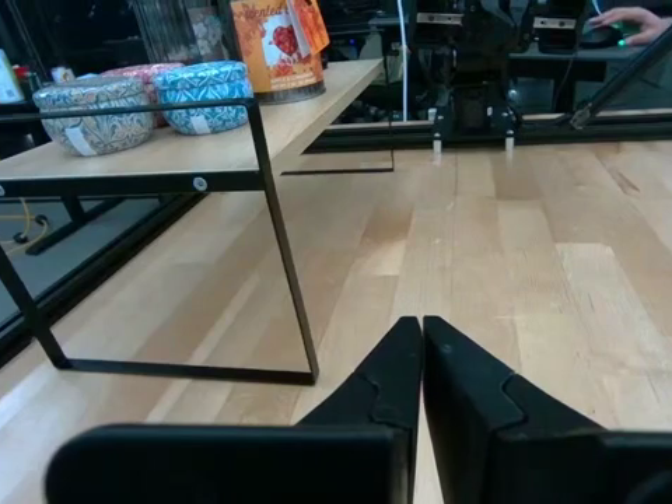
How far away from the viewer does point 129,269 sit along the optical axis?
487 mm

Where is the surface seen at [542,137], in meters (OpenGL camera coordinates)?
(0.312, 0.172, -0.659)

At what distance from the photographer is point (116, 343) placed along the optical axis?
377 mm

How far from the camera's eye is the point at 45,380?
1.145 feet

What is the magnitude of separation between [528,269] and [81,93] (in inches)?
13.88

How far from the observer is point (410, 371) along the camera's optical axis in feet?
0.243

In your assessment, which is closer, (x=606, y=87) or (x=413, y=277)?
(x=413, y=277)

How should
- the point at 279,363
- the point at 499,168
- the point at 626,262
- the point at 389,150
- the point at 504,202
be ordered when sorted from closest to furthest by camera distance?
the point at 279,363
the point at 626,262
the point at 504,202
the point at 499,168
the point at 389,150

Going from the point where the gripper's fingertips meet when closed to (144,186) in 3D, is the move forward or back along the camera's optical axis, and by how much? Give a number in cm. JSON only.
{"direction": "forward", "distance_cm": 14.4}

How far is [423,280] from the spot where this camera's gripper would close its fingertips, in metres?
0.289

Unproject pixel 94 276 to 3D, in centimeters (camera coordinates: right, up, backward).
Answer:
(-24.1, -2.5, -47.5)

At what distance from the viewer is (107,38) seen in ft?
8.814

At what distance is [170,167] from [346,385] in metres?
0.218

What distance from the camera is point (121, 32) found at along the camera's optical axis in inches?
105.66

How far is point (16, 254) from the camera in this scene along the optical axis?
268.7 cm

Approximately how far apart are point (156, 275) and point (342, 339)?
0.745 feet

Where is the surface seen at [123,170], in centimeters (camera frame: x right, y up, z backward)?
(-11.7, 4.5, -26.2)

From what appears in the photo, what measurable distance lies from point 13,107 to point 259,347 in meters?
2.577

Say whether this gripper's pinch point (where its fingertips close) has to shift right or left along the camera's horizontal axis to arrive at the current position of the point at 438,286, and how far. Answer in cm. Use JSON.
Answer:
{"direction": "right", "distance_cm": 6.8}

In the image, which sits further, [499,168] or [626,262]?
[499,168]

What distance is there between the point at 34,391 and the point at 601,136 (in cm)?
72.7

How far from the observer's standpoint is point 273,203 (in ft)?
0.791

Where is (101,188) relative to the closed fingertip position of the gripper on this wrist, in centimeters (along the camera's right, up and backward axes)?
(-14.8, 5.5, -15.3)

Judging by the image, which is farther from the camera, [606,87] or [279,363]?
[606,87]

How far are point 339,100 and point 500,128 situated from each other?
1.246ft

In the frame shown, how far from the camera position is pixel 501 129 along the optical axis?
0.654m

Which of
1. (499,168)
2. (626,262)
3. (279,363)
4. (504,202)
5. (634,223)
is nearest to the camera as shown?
(279,363)
